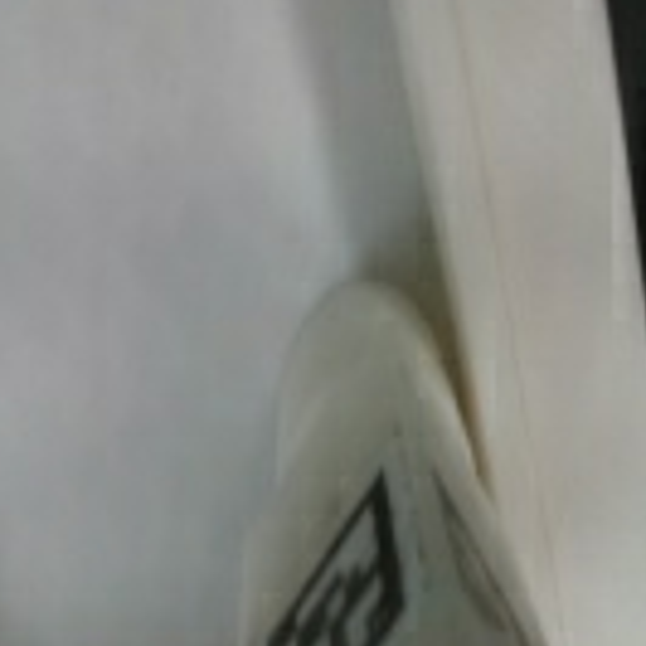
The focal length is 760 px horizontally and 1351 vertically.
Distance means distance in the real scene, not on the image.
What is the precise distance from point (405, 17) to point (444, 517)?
0.150 ft

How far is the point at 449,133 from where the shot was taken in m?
0.114

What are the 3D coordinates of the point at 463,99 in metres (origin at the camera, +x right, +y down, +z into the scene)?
(0.021, -0.018, 0.113)

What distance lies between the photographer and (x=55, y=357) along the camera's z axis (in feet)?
0.476

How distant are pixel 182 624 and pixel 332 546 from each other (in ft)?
0.218

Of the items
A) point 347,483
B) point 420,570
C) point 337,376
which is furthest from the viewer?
point 337,376

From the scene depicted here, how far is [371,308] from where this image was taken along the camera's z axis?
0.137 m

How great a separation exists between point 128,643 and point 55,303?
4.2 centimetres

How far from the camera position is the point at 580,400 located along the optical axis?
122 millimetres

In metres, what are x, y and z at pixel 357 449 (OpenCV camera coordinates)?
(0.005, 0.010, 0.108)

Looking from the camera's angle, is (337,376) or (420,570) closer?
(420,570)

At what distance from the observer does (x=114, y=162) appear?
0.140 m

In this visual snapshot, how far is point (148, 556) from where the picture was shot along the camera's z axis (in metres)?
0.153

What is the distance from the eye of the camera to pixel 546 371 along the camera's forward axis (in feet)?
0.397

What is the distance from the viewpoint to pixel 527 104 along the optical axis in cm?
11.4

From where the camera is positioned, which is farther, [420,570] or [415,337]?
[415,337]

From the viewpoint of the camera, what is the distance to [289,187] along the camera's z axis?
0.464 ft

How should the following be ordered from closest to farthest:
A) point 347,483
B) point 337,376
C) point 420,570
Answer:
1. point 420,570
2. point 347,483
3. point 337,376

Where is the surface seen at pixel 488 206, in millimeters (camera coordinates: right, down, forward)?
(25, -10, 116)

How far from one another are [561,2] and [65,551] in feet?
0.352

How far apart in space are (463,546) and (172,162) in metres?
0.076

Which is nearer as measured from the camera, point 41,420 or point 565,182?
point 565,182

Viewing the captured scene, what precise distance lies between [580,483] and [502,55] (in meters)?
0.042
